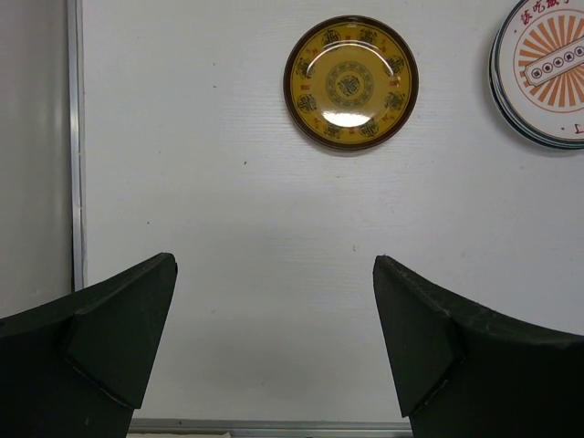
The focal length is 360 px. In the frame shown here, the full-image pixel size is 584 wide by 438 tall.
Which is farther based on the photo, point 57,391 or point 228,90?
point 228,90

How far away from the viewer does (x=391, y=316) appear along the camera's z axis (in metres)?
0.124

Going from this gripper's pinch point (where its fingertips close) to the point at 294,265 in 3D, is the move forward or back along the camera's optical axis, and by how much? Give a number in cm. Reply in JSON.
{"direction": "forward", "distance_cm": 27.6}

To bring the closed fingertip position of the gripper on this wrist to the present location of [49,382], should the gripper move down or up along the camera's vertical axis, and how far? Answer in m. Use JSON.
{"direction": "down", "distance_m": 0.017}

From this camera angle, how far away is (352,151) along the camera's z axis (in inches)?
16.47

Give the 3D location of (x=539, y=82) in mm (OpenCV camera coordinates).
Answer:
(283, -155, 394)

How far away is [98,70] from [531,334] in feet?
1.626

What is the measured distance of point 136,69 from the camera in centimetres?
42.5

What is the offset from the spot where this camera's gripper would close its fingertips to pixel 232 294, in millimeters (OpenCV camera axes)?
(-58, 69, 280)

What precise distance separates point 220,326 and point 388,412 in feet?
0.745

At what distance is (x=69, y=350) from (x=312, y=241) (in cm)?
35.3

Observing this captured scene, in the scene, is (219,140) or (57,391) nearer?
(57,391)

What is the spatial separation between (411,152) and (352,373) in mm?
271

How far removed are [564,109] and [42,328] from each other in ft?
1.651

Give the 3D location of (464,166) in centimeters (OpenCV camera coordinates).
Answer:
(20.8, -6.5, 41.5)

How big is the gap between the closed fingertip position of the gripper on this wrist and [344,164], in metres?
0.293

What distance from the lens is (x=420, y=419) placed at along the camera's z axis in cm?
9.8

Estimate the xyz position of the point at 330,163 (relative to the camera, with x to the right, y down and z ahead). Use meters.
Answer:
(0.053, -0.069, 0.420)

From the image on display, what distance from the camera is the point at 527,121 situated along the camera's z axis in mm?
387

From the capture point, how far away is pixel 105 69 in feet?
1.401

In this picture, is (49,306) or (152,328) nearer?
(49,306)

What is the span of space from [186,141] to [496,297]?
0.410 metres

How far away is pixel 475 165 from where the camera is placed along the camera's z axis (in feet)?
1.359

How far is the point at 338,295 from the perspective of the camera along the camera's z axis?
0.424 metres

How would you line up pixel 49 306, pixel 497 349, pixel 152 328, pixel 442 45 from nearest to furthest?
1. pixel 497 349
2. pixel 49 306
3. pixel 152 328
4. pixel 442 45

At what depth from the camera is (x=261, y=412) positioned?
0.432 meters

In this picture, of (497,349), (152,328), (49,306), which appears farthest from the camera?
(152,328)
